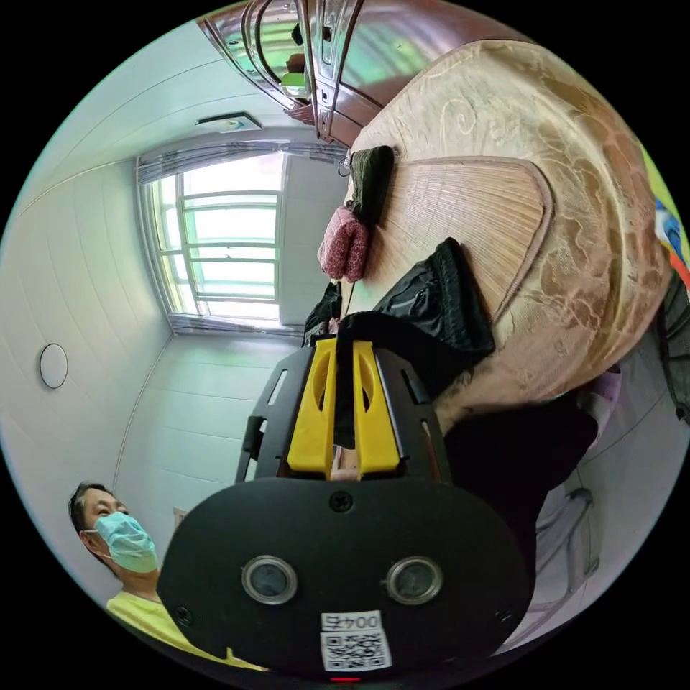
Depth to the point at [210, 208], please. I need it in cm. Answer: 235.6
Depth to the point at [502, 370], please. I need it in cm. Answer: 26.2
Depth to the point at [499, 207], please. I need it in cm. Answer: 21.8
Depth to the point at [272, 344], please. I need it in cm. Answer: 420.2
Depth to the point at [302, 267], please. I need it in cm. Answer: 323.2
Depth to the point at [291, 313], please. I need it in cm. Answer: 391.9
